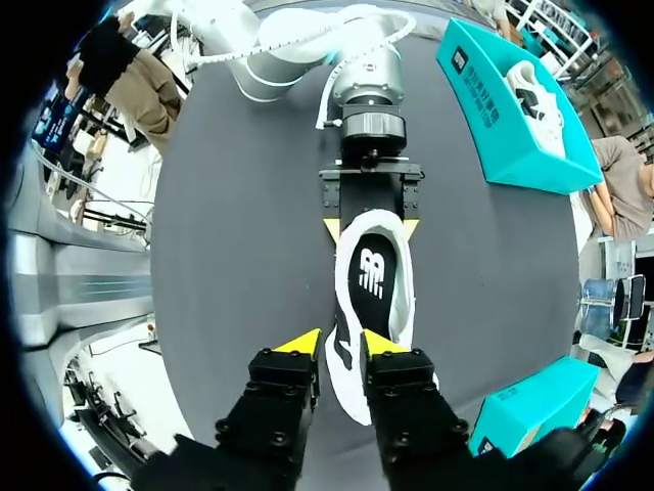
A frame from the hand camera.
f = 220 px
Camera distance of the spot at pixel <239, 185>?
Approx. 31.2 cm.
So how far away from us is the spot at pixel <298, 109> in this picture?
Approx. 32.1 cm.
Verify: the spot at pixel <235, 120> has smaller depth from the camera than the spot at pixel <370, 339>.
Nope.
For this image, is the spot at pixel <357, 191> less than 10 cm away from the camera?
Nope.
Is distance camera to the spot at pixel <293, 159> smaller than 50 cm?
Yep.
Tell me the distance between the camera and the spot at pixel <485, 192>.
Approx. 30.0 cm.
